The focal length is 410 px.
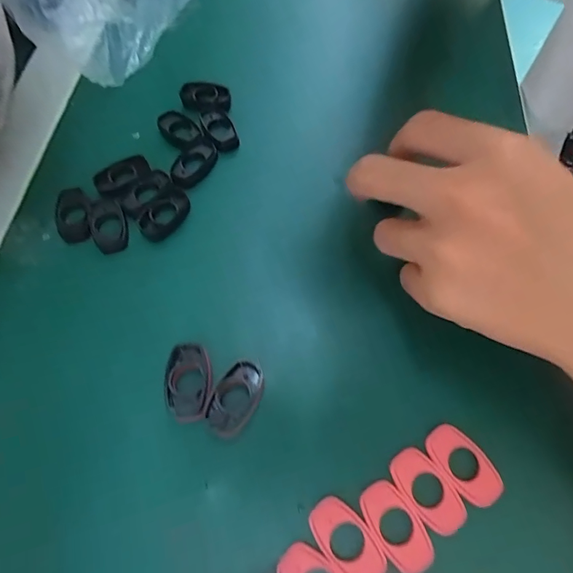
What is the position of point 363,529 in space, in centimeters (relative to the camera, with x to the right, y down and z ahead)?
(3.0, 9.4, 15.6)

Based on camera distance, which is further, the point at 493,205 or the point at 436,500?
the point at 436,500

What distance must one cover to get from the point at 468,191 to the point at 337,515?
0.432ft

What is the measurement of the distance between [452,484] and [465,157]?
0.128 m

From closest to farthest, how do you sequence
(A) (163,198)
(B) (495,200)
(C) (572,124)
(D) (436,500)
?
(B) (495,200) → (D) (436,500) → (A) (163,198) → (C) (572,124)

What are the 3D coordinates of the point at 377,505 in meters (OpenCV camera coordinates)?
(0.036, 0.086, 0.159)

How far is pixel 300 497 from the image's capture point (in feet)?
0.911

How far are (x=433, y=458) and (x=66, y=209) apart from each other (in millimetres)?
220

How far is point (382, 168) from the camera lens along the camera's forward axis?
160 millimetres

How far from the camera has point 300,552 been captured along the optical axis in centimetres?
15.5

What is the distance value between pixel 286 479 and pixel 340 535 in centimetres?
13.8

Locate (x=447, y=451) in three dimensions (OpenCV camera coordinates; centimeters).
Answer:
(6.7, 6.8, 16.7)

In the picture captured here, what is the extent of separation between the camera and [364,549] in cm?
15.5

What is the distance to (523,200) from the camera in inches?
5.43

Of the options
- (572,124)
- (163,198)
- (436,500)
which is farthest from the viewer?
(572,124)

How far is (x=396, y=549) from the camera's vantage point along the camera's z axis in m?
0.154

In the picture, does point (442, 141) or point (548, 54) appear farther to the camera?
point (548, 54)

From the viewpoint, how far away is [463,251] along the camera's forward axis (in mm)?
144

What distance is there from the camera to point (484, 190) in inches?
5.55

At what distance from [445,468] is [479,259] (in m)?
0.086

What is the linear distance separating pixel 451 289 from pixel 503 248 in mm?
22

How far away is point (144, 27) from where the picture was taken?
0.302 metres
